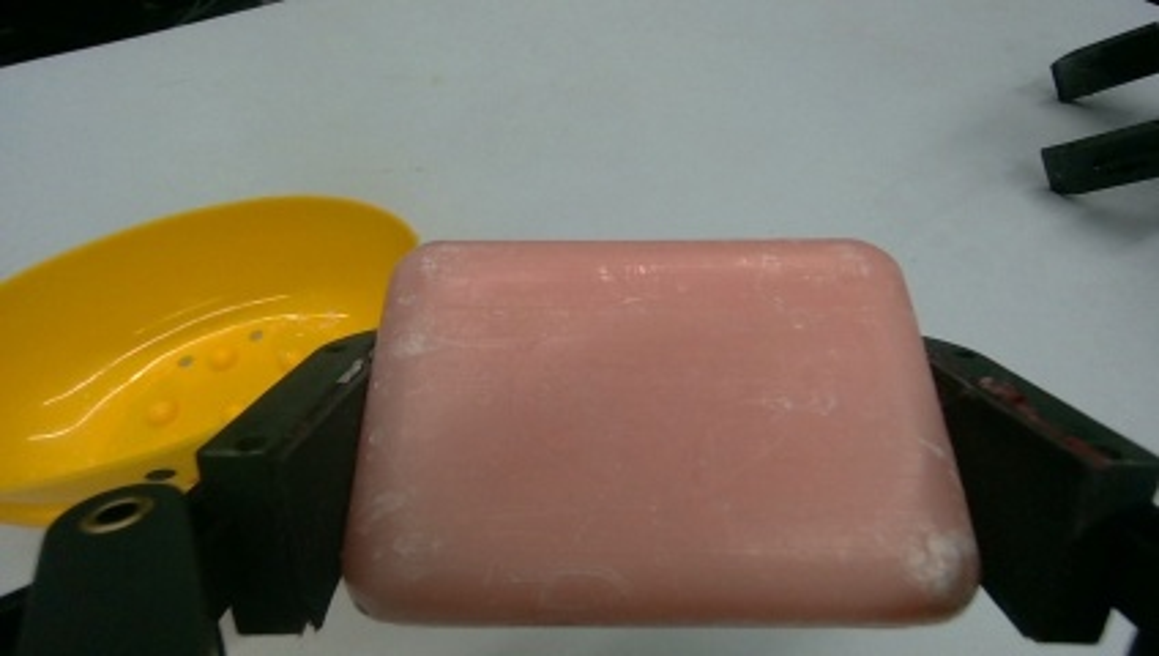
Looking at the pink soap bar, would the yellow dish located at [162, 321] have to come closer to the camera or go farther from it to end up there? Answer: closer
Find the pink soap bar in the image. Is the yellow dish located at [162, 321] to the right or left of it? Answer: left
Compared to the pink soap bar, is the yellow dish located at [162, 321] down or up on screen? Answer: up
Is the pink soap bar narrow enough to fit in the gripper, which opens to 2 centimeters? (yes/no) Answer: no
